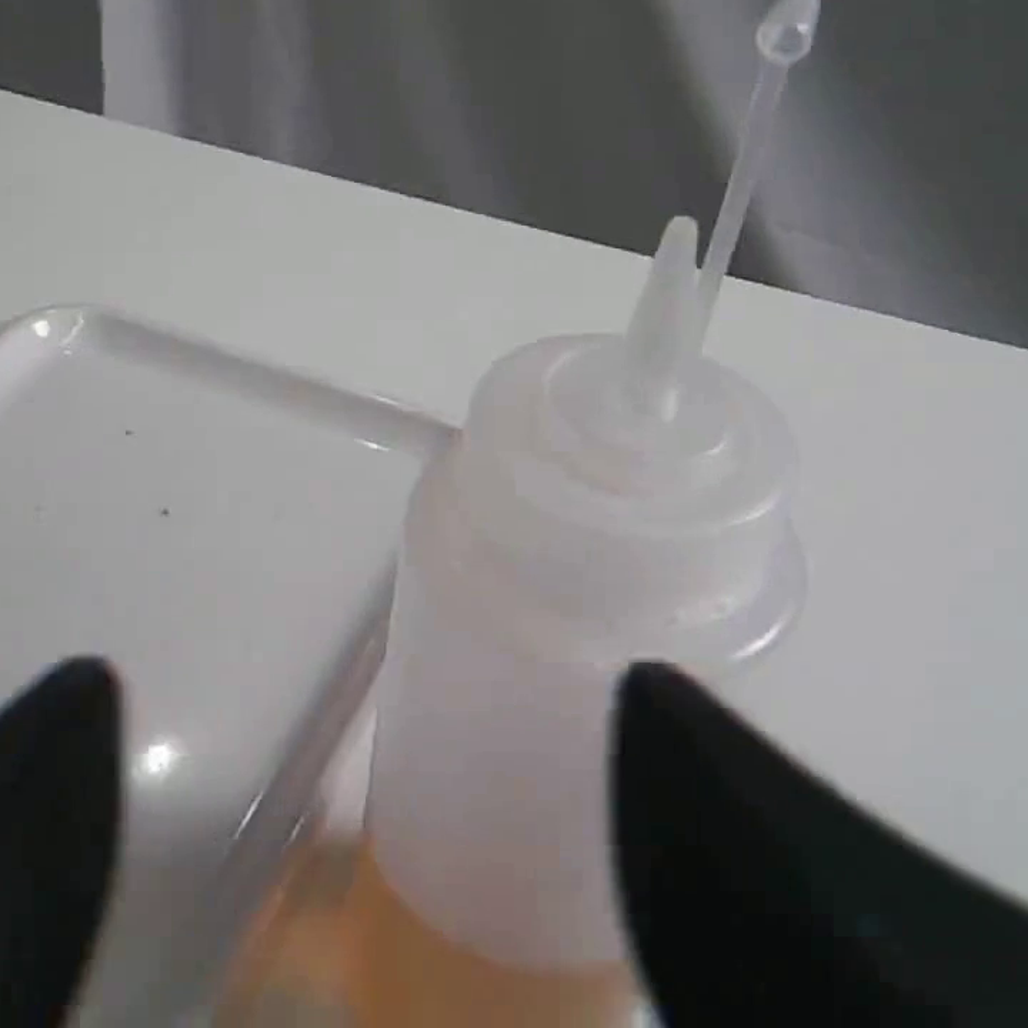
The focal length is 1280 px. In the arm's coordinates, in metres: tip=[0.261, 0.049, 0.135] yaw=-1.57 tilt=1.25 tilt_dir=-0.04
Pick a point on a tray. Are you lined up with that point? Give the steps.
Tray: pixel (122, 501)
Going straight down, the gripper lands: below the image
Gap right in the image ≈ -0.058 m
Gap up in the image ≈ 0.257 m
Image right, in the arm's axes = (cos(yaw), sin(yaw)) = (cos(-1.57), sin(-1.57)) = (0.001, -1.000)
Image up, in the arm's axes = (-sin(yaw), cos(yaw)) = (1.000, 0.001)
Move = gap right × image right + gap up × image up = -0.058 × (0.001, -1.000) + 0.257 × (1.000, 0.001) = (0.257, 0.058) m
Goal = tip + move = (0.261, 0.049) + (0.257, 0.058) = (0.518, 0.107) m
Distance to move = √(0.257² + 0.058²) = 0.263 m
Lined up (within 0.02 m)? 0.263 ≥ 0.02, so no
